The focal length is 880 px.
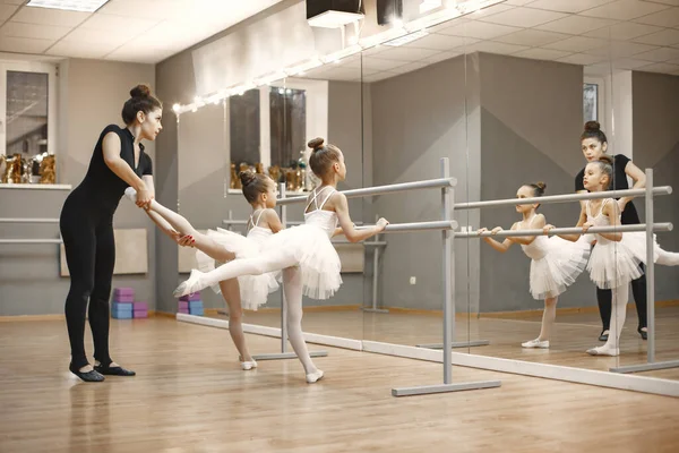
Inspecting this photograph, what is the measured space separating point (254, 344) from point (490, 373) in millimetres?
1964

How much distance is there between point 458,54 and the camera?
4.62 metres

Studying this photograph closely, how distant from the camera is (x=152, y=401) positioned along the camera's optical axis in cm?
347

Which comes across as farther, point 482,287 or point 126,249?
point 126,249

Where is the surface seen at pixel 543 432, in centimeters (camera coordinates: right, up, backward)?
(66, -66, -285)

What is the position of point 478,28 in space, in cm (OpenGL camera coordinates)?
(71, 101, -450)

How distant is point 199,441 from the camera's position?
2719 millimetres

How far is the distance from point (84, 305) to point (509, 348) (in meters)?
2.05

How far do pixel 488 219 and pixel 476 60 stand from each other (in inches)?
32.0

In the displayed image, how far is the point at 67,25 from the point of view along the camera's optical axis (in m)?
7.37

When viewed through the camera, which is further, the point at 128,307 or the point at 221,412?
the point at 128,307

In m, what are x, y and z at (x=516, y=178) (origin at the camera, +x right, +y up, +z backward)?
(0.86, 0.23, -4.31)

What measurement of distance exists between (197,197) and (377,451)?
5388mm

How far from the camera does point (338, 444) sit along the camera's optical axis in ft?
8.75

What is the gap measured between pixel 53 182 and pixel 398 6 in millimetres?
4511

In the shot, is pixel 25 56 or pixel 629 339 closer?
pixel 629 339

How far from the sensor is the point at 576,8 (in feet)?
13.0

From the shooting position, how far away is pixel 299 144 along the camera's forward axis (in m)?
6.18

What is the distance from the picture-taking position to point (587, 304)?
403 centimetres

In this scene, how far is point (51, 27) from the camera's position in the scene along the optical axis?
7.45 metres

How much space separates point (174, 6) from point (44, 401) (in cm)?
404

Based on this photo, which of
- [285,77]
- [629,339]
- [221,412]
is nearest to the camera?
[221,412]

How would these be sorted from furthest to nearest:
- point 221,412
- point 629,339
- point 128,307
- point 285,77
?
1. point 128,307
2. point 285,77
3. point 629,339
4. point 221,412
